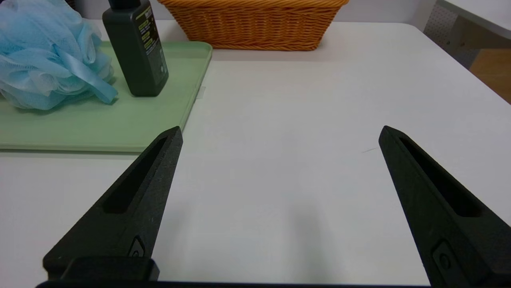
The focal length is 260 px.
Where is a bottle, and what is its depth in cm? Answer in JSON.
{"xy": [128, 18], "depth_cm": 27.0}
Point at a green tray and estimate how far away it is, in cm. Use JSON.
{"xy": [89, 125], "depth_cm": 29.7}
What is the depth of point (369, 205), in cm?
22.0
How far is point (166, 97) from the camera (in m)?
0.34
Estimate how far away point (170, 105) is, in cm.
32.5
